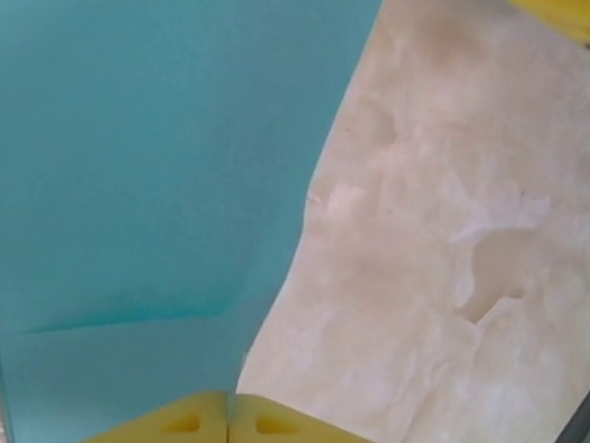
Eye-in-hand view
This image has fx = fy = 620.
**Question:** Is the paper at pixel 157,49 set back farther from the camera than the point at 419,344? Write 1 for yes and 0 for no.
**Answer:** 0

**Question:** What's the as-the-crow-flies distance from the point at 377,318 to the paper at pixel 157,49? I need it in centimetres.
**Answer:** 9.8 centimetres

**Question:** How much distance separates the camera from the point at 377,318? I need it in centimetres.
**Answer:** 18.5 centimetres

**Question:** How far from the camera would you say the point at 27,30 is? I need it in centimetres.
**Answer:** 11.8 centimetres

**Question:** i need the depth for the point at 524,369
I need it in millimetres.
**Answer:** 231 millimetres

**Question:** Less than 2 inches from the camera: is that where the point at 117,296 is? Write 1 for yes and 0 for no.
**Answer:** 0

